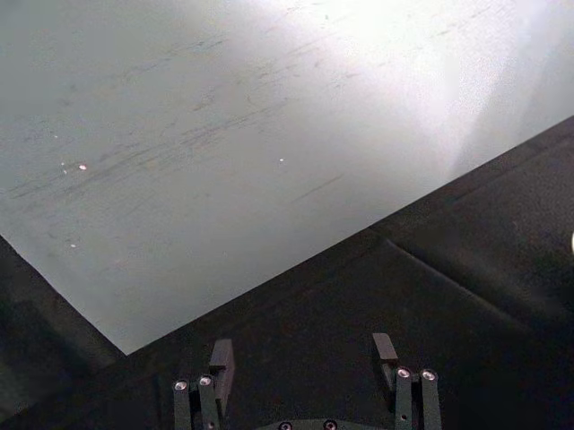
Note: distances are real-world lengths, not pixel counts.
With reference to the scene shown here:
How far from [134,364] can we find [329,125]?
529 mm

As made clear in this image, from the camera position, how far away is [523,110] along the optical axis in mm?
864

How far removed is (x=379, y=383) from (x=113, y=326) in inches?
26.20

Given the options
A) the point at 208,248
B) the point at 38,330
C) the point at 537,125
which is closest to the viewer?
the point at 38,330

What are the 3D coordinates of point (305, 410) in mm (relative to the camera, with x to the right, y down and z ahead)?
(13, 151, 263)

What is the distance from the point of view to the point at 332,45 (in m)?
0.659

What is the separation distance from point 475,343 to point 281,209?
0.496 meters

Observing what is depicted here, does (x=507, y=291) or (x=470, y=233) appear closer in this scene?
(x=507, y=291)

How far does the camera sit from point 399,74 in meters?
0.722

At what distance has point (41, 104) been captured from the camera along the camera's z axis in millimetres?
542

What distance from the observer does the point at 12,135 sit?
54.2cm

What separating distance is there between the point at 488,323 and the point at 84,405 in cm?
38.4

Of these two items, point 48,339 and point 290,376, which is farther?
point 48,339

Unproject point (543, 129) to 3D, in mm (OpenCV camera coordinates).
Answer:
(661, -209, 909)

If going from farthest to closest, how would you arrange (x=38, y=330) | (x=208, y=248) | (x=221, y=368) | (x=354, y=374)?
(x=208, y=248)
(x=38, y=330)
(x=354, y=374)
(x=221, y=368)

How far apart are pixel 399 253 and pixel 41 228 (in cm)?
57.7

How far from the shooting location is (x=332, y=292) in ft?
1.189

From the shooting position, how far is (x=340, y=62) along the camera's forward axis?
0.674 m

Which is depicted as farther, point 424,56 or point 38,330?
point 424,56

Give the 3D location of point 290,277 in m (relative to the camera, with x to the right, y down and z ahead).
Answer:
(0.002, 0.079, 0.412)

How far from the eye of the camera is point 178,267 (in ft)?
2.255

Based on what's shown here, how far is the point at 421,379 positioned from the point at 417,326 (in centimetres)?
16.4

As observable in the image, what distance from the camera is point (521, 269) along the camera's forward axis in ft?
1.014
